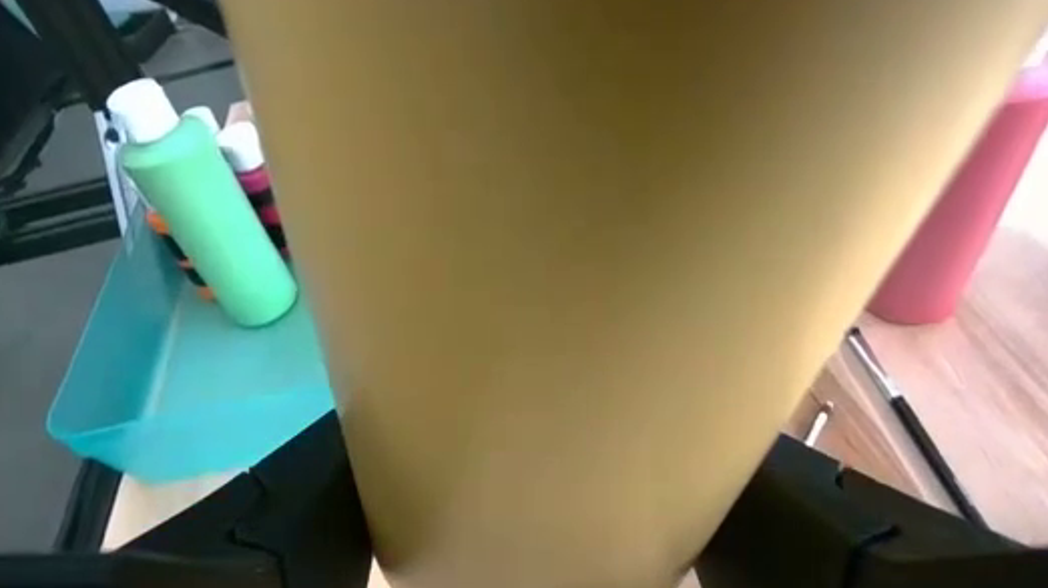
[request] Up or down: where is the teal bin @ x=187, y=392 in the image relative to the green bottle?
[reply] down
[request] Is the green bottle more than 100 mm wide from edge to edge? Write 1 for yes and 0 for no.
[reply] 0
